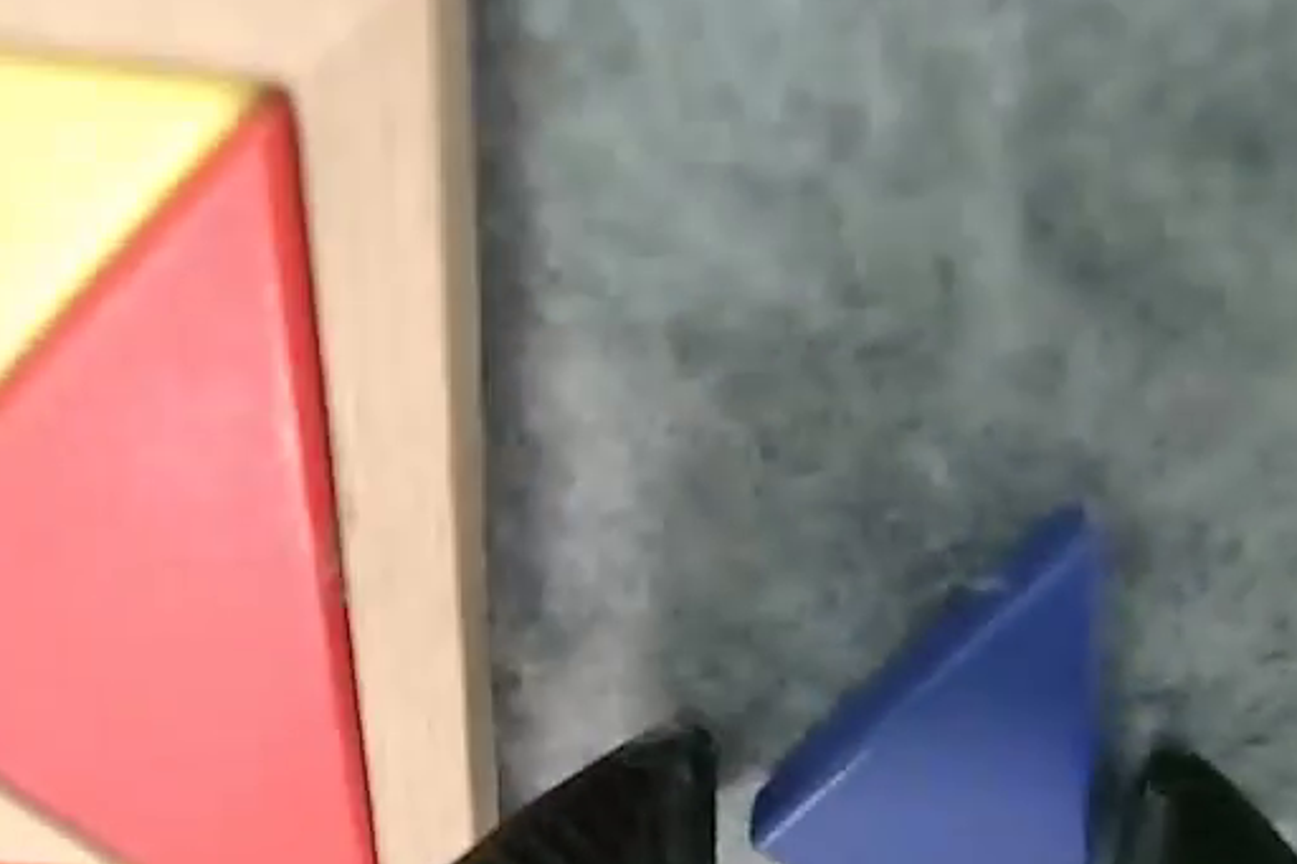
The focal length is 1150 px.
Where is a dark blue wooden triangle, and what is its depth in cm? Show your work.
Location: (966, 746)
Edges: (797, 748), (1095, 764)
Apparent size = sqrt((1095 - 797)^2 + (764 - 748)^2) = 298 px
Actual size: about 2.9 cm
Depth = focal length * actual size / apparent size = 1150 * 2.9 / 298 = 11.2 cm
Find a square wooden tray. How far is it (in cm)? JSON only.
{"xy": [396, 338], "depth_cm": 8.6}
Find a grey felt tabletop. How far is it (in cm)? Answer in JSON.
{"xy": [991, 216], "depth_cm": 8.8}
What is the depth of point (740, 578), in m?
0.108
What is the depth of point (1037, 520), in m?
0.103
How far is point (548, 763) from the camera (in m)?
0.121
